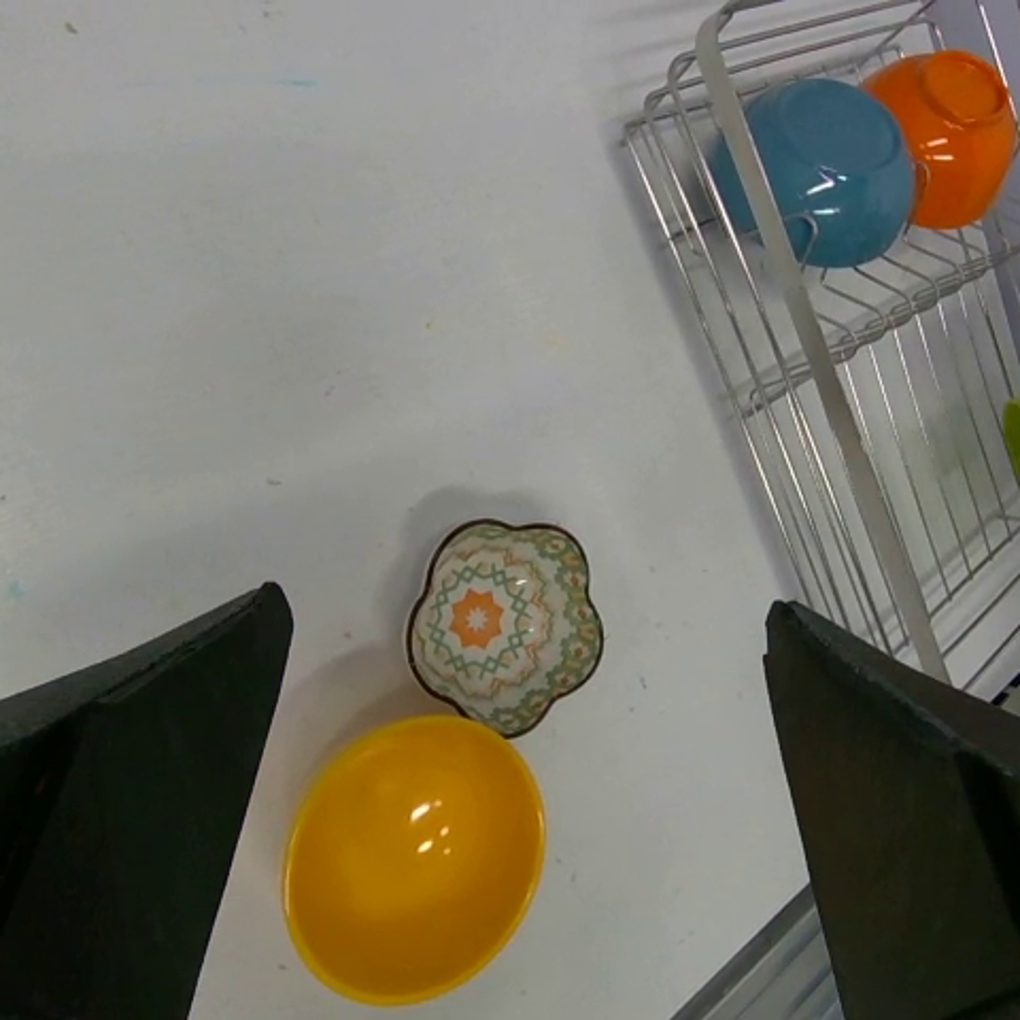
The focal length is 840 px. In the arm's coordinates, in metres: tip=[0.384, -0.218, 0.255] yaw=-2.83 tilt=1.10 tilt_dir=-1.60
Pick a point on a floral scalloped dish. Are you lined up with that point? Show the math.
Floral scalloped dish: pixel (506, 632)
Spot straight below the gripper: (238, 611)
Error right in the image ~ 0.125 m
Error up in the image ~ -0.009 m
Image right, in the arm's axes = (cos(yaw), sin(yaw)) = (cos(-2.83), sin(-2.83)) = (-0.952, -0.307)
Image up, in the arm's axes = (-sin(yaw), cos(yaw)) = (0.307, -0.952)
Move = error right * image right + error up * image up = 0.125 * (-0.952, -0.307) + (-0.009) * (0.307, -0.952) = (-0.122, -0.030) m
Target = tip + move = (0.384, -0.218) + (-0.122, -0.030) = (0.262, -0.248) m
Distance to move = sqrt((-0.122)**2 + (-0.030)**2) = 0.126 m
Lined up (within 0.02 m)? 0.126 >= 0.02, so no
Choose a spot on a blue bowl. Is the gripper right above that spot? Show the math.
Blue bowl: pixel (831, 147)
Spot straight below the gripper: (238, 611)
Error right in the image ~ 0.254 m
Error up in the image ~ 0.238 m
Image right, in the arm's axes = (cos(yaw), sin(yaw)) = (cos(-2.83), sin(-2.83)) = (-0.952, -0.307)
Image up, in the arm's axes = (-sin(yaw), cos(yaw)) = (0.307, -0.952)
Move = error right * image right + error up * image up = 0.254 * (-0.952, -0.307) + 0.238 * (0.307, -0.952) = (-0.169, -0.305) m
Target = tip + move = (0.384, -0.218) + (-0.169, -0.305) = (0.215, -0.523) m
Distance to move = sqrt((-0.169)**2 + (-0.305)**2) = 0.349 m
Lined up (within 0.02 m)? 0.349 >= 0.02, so no
